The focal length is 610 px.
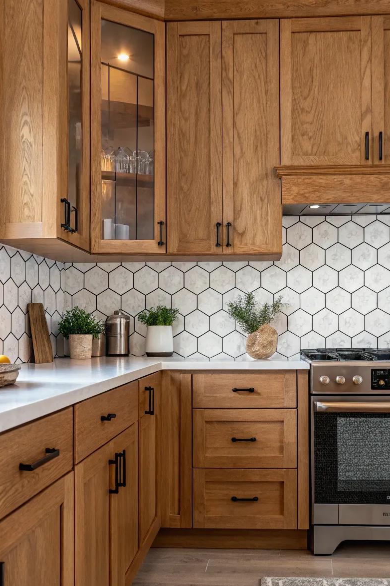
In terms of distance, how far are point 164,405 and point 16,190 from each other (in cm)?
117

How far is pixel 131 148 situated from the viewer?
9.84 ft

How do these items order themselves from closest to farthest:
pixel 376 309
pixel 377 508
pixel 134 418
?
pixel 134 418 < pixel 377 508 < pixel 376 309

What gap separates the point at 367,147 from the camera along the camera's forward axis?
3008 millimetres

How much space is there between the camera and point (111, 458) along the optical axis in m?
1.84

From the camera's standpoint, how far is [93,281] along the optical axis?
341 centimetres

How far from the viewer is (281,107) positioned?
9.99 ft

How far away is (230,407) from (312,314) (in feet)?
2.73

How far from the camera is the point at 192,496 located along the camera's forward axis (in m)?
2.81

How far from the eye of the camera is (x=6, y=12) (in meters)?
2.38

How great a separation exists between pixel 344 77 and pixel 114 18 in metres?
1.13

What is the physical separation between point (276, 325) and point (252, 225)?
0.63m

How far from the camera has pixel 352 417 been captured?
275 cm

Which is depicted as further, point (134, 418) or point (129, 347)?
point (129, 347)

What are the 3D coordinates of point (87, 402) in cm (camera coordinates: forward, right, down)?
(158, -28, 28)

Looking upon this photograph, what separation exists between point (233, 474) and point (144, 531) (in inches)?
22.3

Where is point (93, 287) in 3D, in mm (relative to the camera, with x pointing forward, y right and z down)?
(3415, -567, -30)

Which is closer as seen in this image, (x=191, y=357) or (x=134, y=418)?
(x=134, y=418)

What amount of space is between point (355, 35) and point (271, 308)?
4.64 feet

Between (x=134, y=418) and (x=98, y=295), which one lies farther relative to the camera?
(x=98, y=295)

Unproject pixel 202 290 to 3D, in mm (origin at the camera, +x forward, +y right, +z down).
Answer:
(3394, 42, -13)

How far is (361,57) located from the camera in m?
3.04

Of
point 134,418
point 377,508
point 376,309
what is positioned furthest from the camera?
point 376,309
